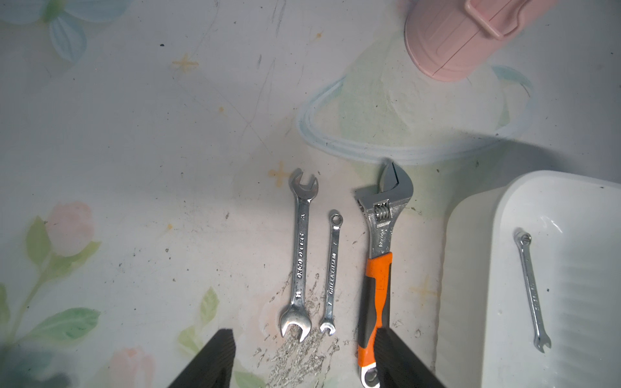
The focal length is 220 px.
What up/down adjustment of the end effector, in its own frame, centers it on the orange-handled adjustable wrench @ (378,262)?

Down by 53 mm.

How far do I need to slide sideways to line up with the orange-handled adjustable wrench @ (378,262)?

Right by 70 mm.

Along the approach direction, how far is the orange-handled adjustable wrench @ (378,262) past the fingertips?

About 100 mm.

